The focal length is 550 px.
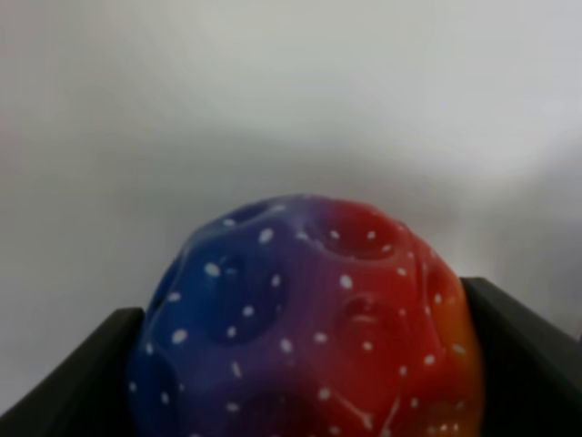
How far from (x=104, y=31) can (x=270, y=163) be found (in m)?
0.046

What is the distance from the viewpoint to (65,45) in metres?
0.119

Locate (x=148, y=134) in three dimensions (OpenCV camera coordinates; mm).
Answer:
(-30, -19, 118)

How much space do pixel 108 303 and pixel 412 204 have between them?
0.223 ft

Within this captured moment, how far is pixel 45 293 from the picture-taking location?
116 millimetres

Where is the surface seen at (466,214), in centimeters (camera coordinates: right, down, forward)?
(3.8, -0.2, 11.7)

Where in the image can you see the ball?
[309,329]

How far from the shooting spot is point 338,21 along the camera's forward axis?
119mm

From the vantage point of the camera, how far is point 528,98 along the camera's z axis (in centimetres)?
11.9

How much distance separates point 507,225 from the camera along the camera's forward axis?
117 mm

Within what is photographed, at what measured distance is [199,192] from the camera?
0.117m

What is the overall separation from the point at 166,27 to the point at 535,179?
0.085 meters

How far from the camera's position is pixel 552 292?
0.386 ft

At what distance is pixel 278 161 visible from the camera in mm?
117

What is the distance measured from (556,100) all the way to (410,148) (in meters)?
0.033
